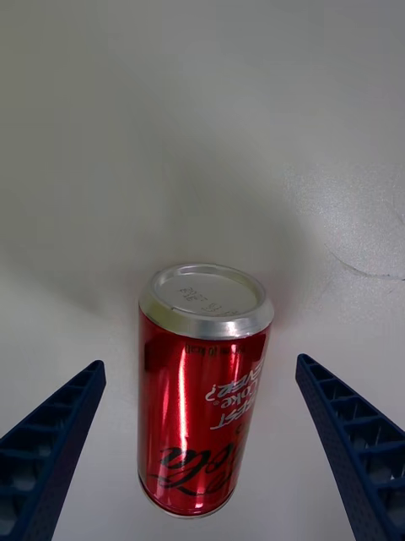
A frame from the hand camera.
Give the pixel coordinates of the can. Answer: (202, 397)
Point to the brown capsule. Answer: Not in view.
